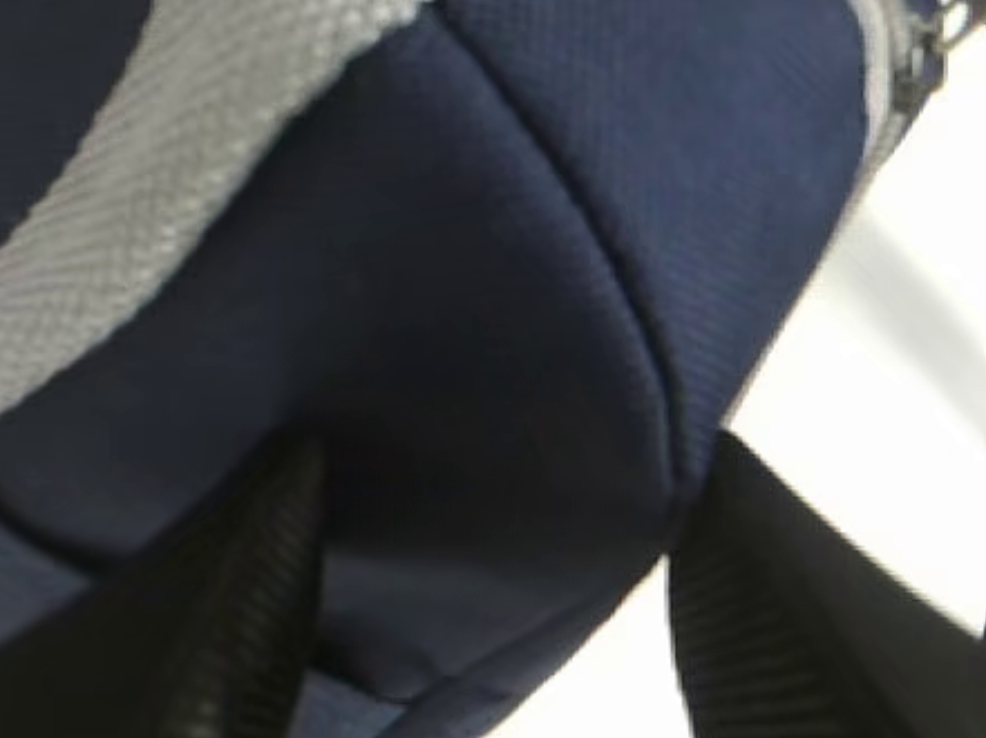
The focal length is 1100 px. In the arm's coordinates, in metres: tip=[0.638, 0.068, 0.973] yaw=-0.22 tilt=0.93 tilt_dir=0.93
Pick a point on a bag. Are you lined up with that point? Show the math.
Bag: at (551, 193)
Going straight down, the gripper lands at: (504, 534)
Gap right in the picture ~ -0.016 m (measured in the arm's xy plane; from this camera angle, the point appears right of the landing spot)
Gap up in the picture ~ 0.021 m
Picture right, in the arm's axes = (cos(yaw), sin(yaw)) = (cos(-0.22), sin(-0.22)) = (0.976, -0.218)
Picture up, in the arm's axes = (-sin(yaw), cos(yaw)) = (0.218, 0.976)
Move = gap right * picture right + gap up * picture up = -0.016 * (0.976, -0.218) + 0.021 * (0.218, 0.976) = (-0.011, 0.024) m
Target = tip + move = (0.638, 0.068) + (-0.011, 0.024) = (0.627, 0.092) m
Length of the move = sqrt((-0.011)**2 + 0.024**2) = 0.026 m
Lined up (within 0.02 m)? 0.026 >= 0.02, so no
